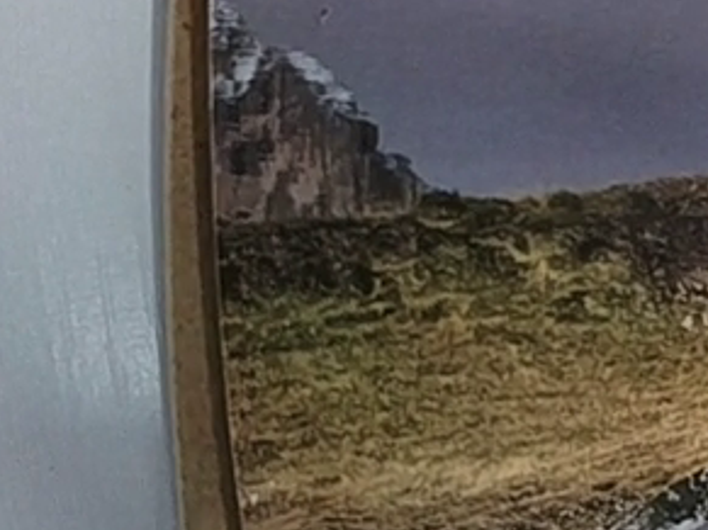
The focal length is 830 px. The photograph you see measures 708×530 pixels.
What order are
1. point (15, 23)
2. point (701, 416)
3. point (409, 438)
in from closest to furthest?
1. point (15, 23)
2. point (409, 438)
3. point (701, 416)

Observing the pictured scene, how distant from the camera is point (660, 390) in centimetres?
11.4

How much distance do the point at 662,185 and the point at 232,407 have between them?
0.216ft

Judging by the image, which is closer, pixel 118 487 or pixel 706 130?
pixel 118 487

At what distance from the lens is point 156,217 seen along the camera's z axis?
0.08 m

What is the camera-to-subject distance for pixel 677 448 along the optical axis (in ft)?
0.39

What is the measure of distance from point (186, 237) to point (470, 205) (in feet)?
0.11

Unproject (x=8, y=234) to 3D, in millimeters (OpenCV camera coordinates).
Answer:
(-32, -3, 72)

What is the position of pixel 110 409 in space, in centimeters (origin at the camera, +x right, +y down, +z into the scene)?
(-2.4, 1.4, 7.8)

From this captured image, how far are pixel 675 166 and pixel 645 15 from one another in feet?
0.07

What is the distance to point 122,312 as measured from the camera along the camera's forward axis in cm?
7.8

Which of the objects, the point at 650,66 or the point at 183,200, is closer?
the point at 183,200

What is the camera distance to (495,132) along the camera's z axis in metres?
0.09

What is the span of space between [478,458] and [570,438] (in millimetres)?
16

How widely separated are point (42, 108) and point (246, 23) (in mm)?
21

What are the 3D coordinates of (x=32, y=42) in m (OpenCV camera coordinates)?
(-0.030, -0.020, 0.071)

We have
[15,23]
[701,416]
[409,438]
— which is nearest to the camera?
[15,23]

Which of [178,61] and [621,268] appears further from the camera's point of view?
[621,268]

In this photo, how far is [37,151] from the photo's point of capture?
7.2 centimetres

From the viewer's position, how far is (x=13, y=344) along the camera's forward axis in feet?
0.24

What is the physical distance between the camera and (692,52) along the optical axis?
10.9 centimetres

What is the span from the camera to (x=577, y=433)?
0.352 ft

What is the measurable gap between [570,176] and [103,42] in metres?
0.06
